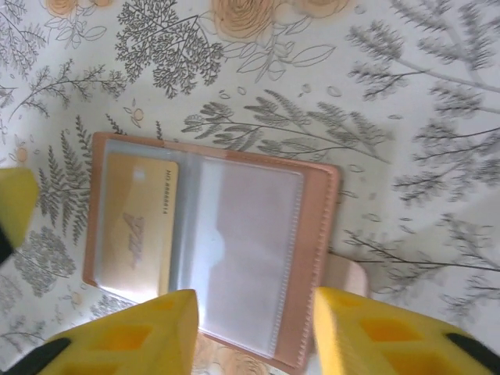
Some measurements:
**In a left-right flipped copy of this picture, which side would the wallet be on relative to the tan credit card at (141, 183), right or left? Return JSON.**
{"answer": "left"}

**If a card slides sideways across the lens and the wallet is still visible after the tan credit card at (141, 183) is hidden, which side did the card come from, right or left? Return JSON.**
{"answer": "left"}

